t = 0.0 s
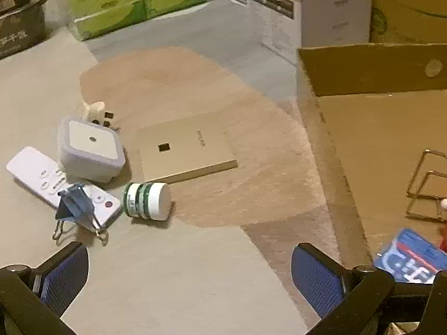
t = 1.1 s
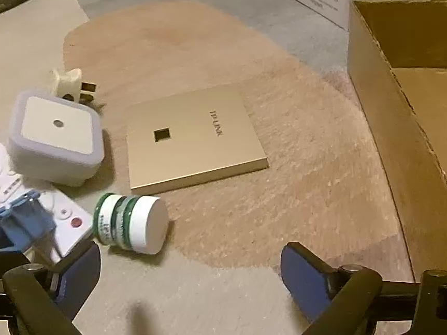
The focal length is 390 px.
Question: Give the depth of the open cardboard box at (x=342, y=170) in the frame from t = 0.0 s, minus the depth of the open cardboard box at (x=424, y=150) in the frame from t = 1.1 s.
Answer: 9.8 centimetres

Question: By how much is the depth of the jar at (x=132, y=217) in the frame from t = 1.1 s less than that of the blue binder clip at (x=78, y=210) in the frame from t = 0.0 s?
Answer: 11.0 centimetres

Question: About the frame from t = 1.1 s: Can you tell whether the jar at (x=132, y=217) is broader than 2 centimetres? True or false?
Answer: True

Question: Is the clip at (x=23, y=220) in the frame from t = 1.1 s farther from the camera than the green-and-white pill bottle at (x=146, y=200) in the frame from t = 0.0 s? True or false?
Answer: False

